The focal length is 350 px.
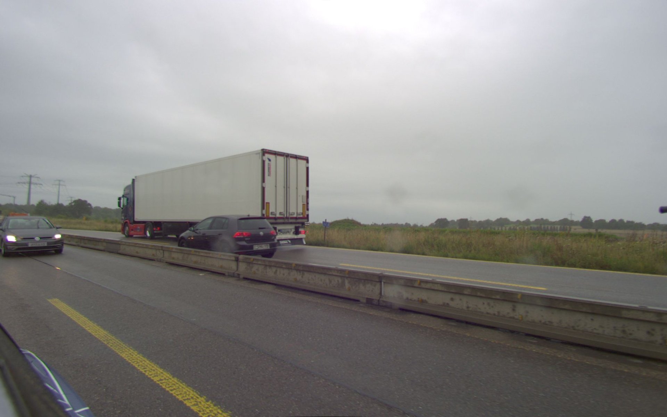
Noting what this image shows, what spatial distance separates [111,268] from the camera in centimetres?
992

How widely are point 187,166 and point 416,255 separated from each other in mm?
12266

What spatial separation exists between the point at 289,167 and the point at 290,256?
4.78 meters

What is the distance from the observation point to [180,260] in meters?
9.97

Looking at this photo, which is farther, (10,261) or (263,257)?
(10,261)

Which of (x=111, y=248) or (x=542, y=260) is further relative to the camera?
(x=111, y=248)

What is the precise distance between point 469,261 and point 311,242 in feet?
17.2

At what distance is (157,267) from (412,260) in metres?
7.76

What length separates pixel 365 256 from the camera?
40.6 feet

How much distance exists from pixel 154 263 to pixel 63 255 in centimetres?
524

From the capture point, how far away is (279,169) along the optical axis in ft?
43.0

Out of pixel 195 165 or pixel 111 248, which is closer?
pixel 111 248

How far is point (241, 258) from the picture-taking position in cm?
792

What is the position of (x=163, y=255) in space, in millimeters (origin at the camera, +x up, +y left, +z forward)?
(-1441, 5106, 10764)

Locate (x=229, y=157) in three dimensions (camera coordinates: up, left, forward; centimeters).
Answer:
(216, 440, 1542)

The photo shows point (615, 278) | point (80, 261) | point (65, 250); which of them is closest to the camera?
point (615, 278)

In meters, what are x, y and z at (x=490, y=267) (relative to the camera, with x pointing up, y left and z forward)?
(-1.61, -4.45, 9.52)

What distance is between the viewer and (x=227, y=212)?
15403 mm

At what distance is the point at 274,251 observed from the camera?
885cm

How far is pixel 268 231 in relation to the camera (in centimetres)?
917

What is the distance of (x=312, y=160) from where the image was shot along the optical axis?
13.8 m

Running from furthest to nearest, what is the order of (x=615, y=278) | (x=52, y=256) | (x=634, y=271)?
(x=52, y=256), (x=634, y=271), (x=615, y=278)

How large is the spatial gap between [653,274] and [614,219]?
373 inches
